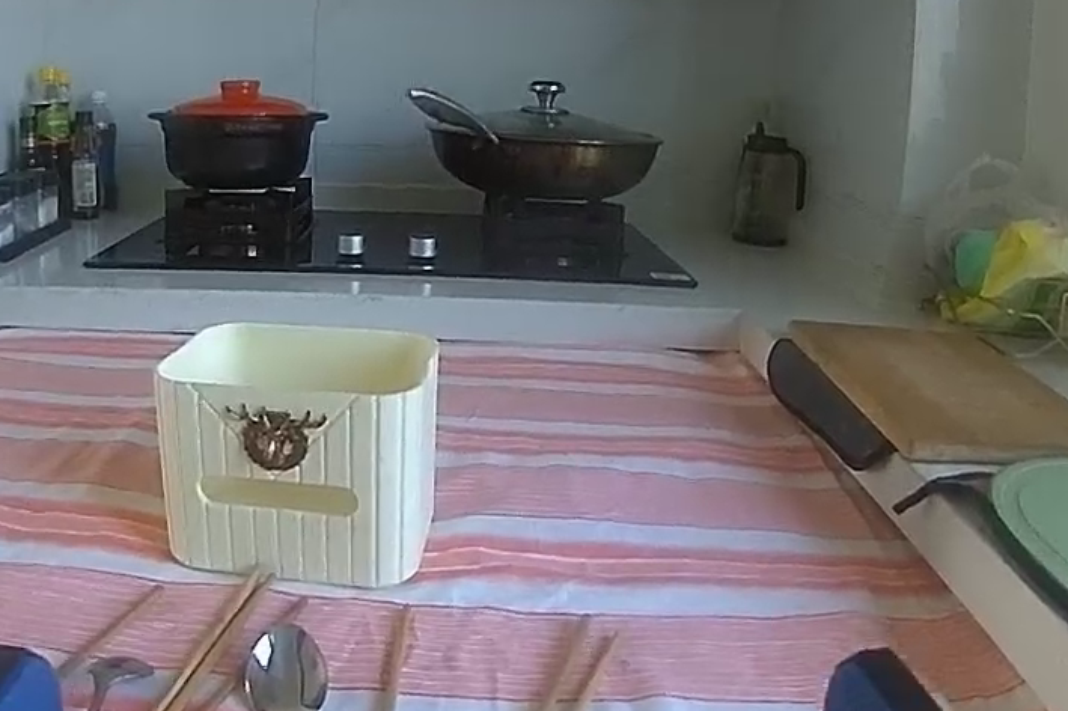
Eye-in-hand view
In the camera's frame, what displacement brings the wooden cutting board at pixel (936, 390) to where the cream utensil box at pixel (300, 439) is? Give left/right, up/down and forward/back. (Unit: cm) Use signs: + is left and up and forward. +49.4, -2.3, -17.7
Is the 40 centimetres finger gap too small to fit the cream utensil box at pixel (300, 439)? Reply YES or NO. NO
